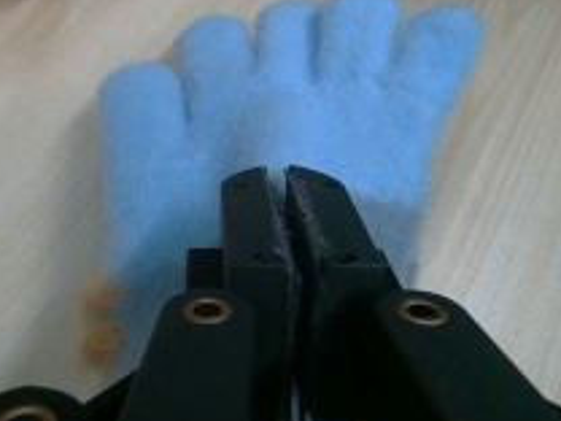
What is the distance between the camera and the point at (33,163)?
14.7 cm.
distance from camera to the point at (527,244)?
17.6 cm.
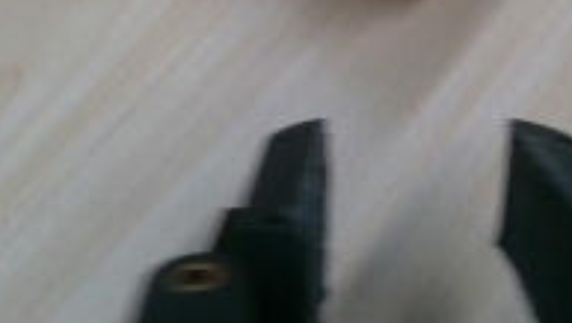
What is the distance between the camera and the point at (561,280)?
7.6 cm.
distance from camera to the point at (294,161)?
8.8 cm.
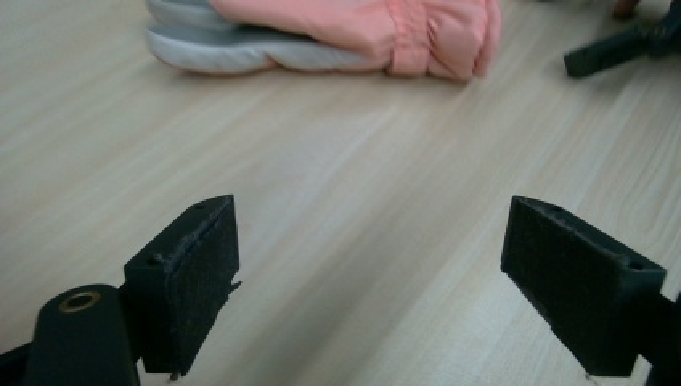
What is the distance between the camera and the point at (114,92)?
20.7 cm.
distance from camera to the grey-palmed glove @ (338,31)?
18.9 cm.
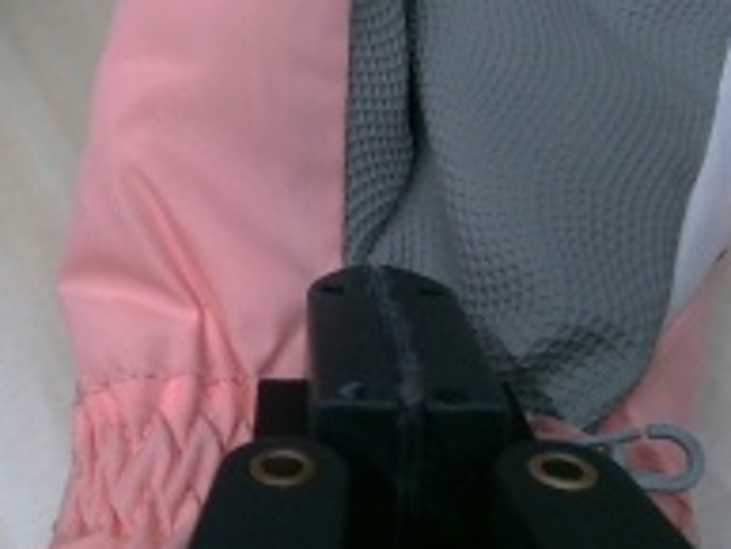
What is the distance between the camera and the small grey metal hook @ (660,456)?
10.5 cm.
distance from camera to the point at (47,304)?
14.6 cm.
